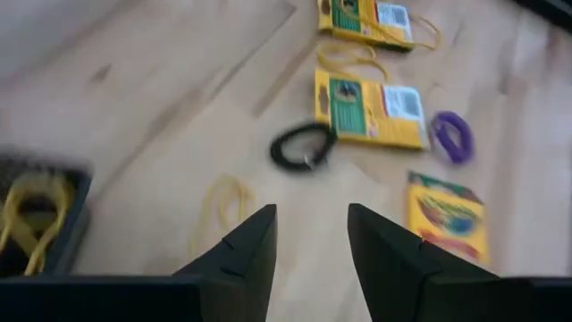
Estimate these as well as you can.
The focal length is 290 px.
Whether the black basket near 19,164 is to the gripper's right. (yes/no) no
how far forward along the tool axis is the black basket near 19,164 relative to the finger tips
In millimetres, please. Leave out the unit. 45
